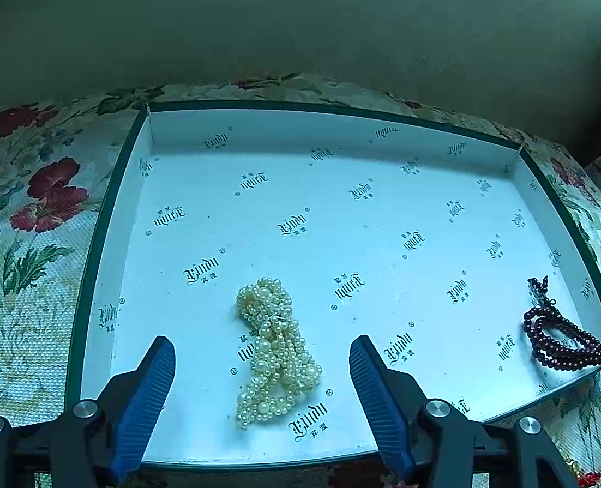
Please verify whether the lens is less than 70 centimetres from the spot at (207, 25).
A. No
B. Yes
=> B. Yes
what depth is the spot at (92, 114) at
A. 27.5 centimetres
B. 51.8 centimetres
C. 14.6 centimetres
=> A. 27.5 centimetres
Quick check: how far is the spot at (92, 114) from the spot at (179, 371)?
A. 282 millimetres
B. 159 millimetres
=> A. 282 millimetres
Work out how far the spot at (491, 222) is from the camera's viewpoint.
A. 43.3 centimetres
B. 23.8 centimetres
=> B. 23.8 centimetres
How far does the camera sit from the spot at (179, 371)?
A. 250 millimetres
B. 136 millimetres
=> B. 136 millimetres
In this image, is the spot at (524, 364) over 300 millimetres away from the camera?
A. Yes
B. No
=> B. No
